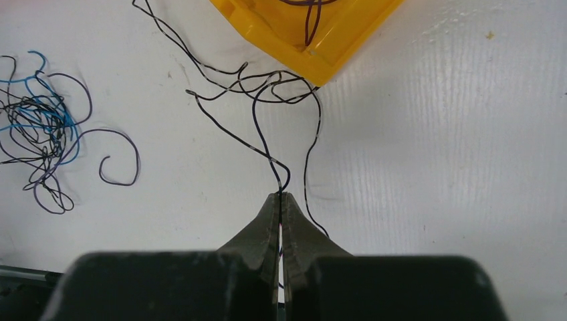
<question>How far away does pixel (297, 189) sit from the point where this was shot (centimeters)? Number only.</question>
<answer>24.9</answer>
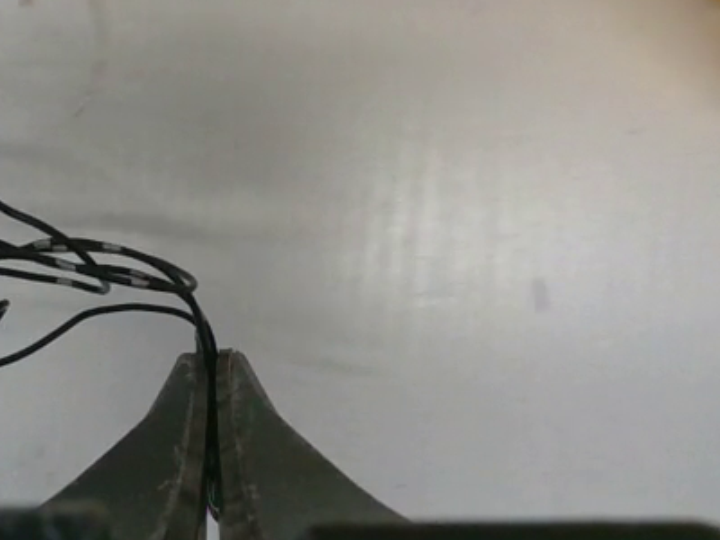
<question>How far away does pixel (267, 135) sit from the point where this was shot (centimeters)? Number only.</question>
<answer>18.7</answer>
